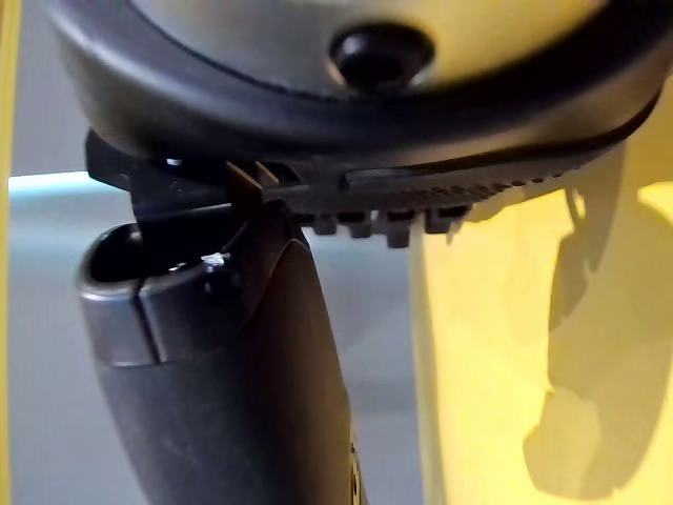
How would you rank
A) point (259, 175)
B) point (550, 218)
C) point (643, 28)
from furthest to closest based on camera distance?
point (550, 218), point (259, 175), point (643, 28)

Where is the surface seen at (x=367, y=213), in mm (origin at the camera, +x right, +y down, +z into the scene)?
(8, -14, 97)

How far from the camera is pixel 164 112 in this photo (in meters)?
0.06

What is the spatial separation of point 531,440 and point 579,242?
0.09 m

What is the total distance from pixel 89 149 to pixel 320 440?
0.08m

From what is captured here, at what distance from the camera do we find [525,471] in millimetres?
139

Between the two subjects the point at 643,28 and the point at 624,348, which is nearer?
the point at 643,28

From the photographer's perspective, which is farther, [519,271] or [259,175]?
[519,271]

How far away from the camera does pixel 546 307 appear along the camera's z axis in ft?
0.40

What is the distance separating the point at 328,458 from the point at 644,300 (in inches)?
3.68

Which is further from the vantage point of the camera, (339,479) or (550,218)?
(550,218)

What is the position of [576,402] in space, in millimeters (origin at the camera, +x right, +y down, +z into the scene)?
(83, 52, 112)

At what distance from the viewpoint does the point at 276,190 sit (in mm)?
80

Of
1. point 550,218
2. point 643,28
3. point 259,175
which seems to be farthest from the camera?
point 550,218

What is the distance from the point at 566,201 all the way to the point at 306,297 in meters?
0.10

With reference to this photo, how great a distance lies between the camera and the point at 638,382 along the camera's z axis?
0.285ft

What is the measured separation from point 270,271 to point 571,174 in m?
0.11

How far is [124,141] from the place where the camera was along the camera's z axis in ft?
0.21

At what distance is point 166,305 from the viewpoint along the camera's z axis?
0.167 ft

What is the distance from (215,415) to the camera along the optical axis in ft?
0.18

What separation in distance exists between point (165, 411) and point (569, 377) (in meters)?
0.13

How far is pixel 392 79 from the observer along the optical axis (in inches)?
1.97

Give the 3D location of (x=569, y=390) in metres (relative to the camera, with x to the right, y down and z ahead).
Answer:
(0.082, 0.049, 0.115)
